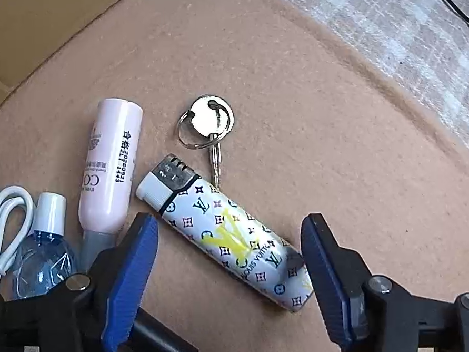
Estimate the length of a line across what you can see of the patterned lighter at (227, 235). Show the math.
Real size ≈ 2.3 cm
Endpoints: (211, 257), (246, 212)
Size in the image = √((246 − 211)² + (257 − 212)²) = 57 px
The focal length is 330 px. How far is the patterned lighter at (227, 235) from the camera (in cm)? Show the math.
Depth = focal length × real size ÷ size in the image = 330 × 2.3 ÷ 57 = 13.3 cm
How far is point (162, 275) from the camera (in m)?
0.12
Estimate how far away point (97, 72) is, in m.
0.15
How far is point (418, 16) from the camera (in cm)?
18.4
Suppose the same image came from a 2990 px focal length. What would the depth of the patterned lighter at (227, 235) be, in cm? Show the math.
Depth = focal length × real size ÷ size in the image = 2990 × 2.3 ÷ 57 = 120.6 cm
